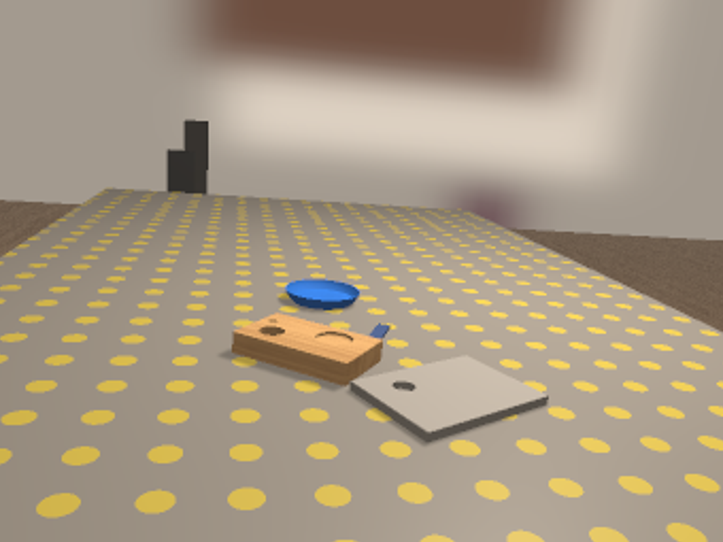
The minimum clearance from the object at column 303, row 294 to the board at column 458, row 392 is 6.9 in.
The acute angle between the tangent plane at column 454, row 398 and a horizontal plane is 0°.
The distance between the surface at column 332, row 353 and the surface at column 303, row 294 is 9.2 in.
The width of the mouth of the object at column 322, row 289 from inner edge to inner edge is 3.4 in.
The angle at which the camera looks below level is 14°.
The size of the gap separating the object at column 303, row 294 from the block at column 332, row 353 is 3.3 in.
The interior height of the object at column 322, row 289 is 0.4 in.
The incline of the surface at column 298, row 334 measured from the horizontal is 0°.
